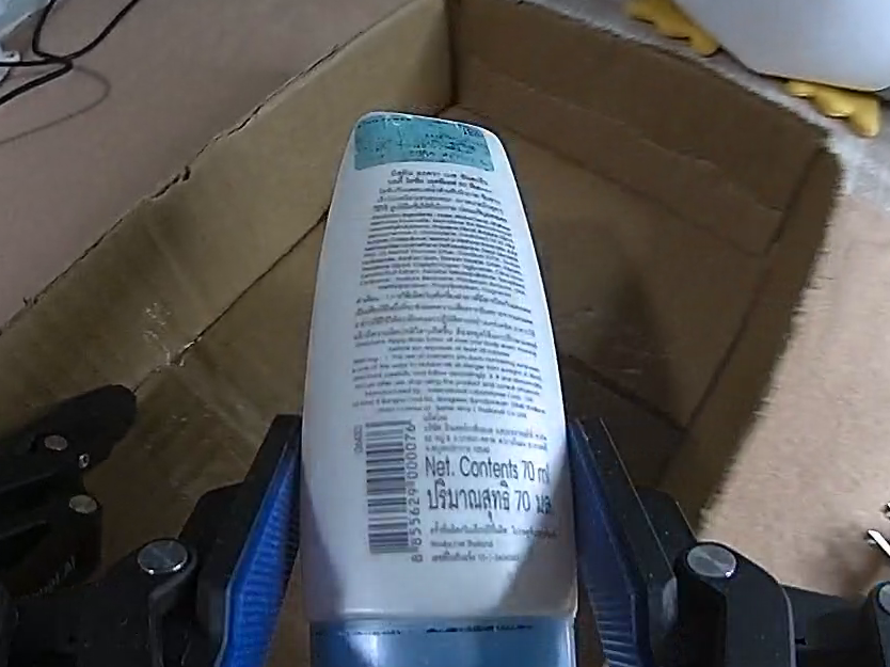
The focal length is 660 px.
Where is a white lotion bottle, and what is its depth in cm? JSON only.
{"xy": [434, 448], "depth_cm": 9.7}
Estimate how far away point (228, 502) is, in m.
0.089
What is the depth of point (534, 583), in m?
0.089
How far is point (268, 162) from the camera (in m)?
0.216
